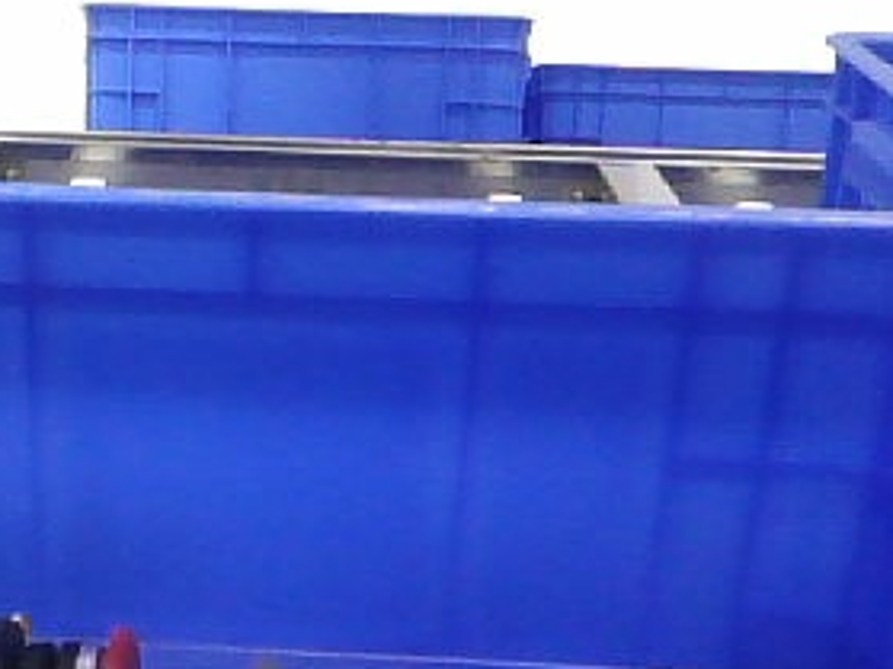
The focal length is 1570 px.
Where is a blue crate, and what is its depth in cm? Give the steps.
Location: (168, 65)
Edges: (89, 67), (527, 81)
Span in the image = √((527 − 89)² + (81 − 67)²) = 438 px
Actual span ≈ 42.3 cm
Depth = focal length × actual span / span in the image = 1570 × 42.3 / 438 = 151.6 cm
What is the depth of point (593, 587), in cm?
51.8
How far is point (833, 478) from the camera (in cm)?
49.9
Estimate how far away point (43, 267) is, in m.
0.488
